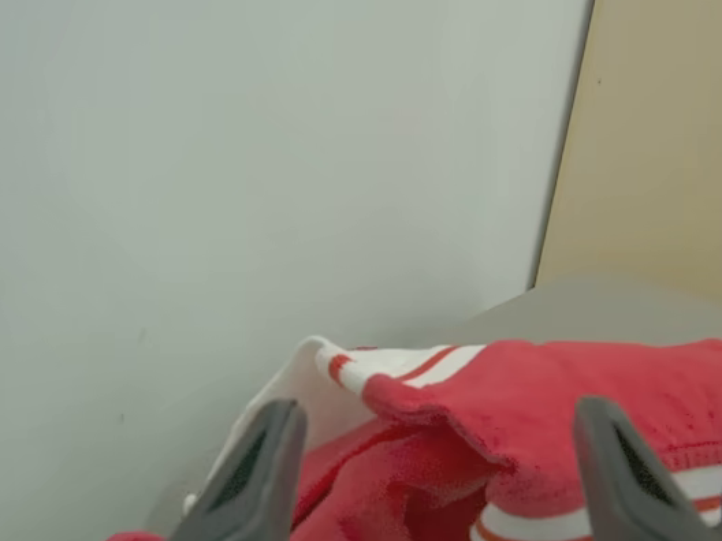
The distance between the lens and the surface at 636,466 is 8.6 centimeters.
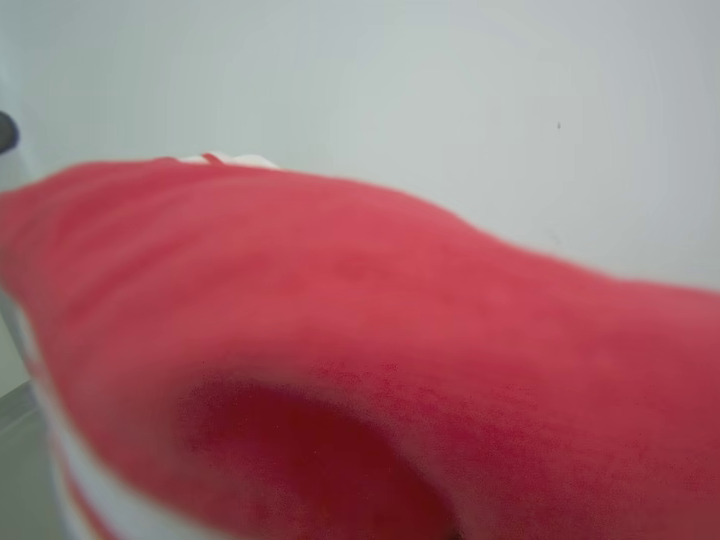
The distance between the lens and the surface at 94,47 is 72.3 centimeters.
